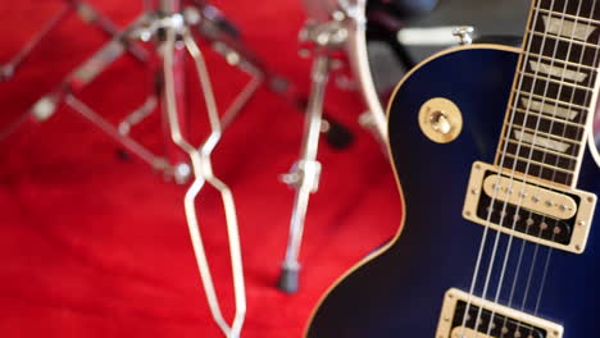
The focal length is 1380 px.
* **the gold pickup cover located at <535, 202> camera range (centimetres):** 96.0
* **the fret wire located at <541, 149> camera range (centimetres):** 94.8
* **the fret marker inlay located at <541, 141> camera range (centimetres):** 94.7
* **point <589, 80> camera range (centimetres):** 91.7
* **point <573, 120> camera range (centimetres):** 93.2
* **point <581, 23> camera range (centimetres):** 90.9
